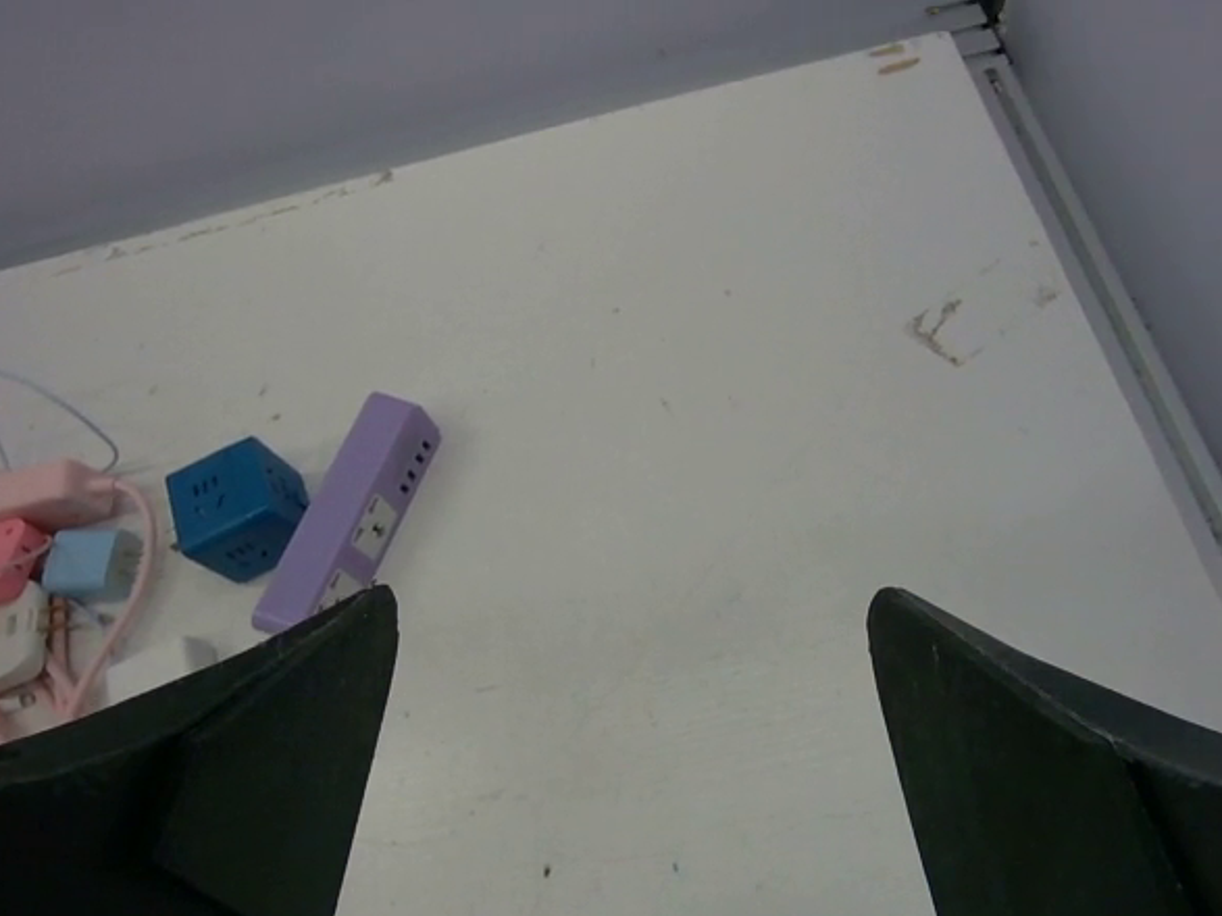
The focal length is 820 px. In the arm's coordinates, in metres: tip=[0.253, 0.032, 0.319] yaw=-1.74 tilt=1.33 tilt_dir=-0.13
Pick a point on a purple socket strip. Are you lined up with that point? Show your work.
Purple socket strip: pixel (346, 529)
Spot straight below the gripper: (739, 800)
Error right in the image ≈ -0.210 m
Error up in the image ≈ 0.144 m
Image right, in the arm's axes = (cos(yaw), sin(yaw)) = (cos(-1.74), sin(-1.74)) = (-0.168, -0.986)
Image up, in the arm's axes = (-sin(yaw), cos(yaw)) = (0.986, -0.168)
Move = error right · image right + error up · image up = -0.210 · (-0.168, -0.986) + 0.144 · (0.986, -0.168) = (0.177, 0.183) m
Goal = tip + move = (0.253, 0.032) + (0.177, 0.183) = (0.430, 0.215) m
Distance to move = √(0.177² + 0.183²) = 0.255 m
Lined up (within 0.02 m)? 0.255 ≥ 0.02, so no
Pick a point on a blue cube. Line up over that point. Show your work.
Blue cube: pixel (240, 498)
Spot straight below the gripper: (739, 800)
Error right in the image ≈ -0.274 m
Error up in the image ≈ 0.163 m
Image right, in the arm's axes = (cos(yaw), sin(yaw)) = (cos(-1.74), sin(-1.74)) = (-0.168, -0.986)
Image up, in the arm's axes = (-sin(yaw), cos(yaw)) = (0.986, -0.168)
Move = error right · image right + error up · image up = -0.274 · (-0.168, -0.986) + 0.163 · (0.986, -0.168) = (0.207, 0.243) m
Goal = tip + move = (0.253, 0.032) + (0.207, 0.243) = (0.460, 0.275) m
Distance to move = √(0.207² + 0.243²) = 0.319 m
Lined up already (within 0.02 m)? 0.319 ≥ 0.02, so no
